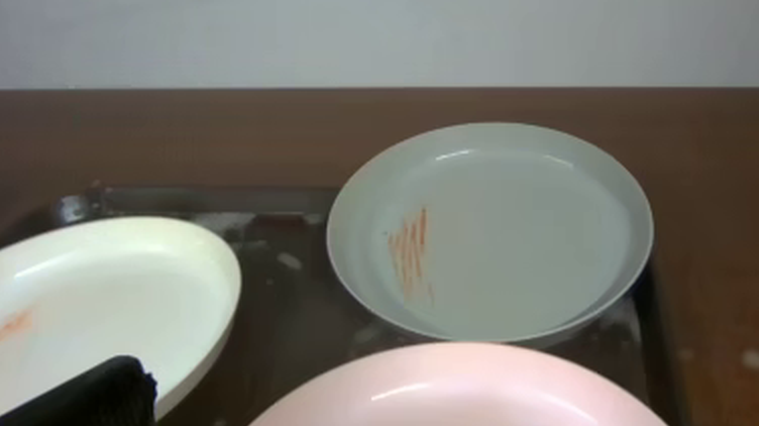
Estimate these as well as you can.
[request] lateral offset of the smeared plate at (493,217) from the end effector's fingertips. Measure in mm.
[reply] Right 18 millimetres
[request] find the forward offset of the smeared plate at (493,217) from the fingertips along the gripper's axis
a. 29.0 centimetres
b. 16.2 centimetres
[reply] a.
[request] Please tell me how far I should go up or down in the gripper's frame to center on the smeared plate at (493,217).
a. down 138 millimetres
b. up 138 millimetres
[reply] a.
